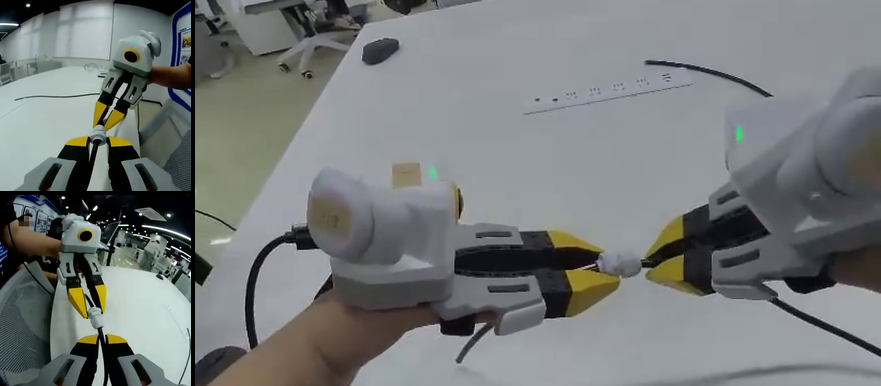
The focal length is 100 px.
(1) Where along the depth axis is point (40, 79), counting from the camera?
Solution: About 0.89 m
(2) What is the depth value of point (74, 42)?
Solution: About 2.32 m
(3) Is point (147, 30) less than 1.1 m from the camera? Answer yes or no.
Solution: No
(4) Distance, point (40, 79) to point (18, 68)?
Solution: About 2.78 m
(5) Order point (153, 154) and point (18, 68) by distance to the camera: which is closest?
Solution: Point (153, 154)
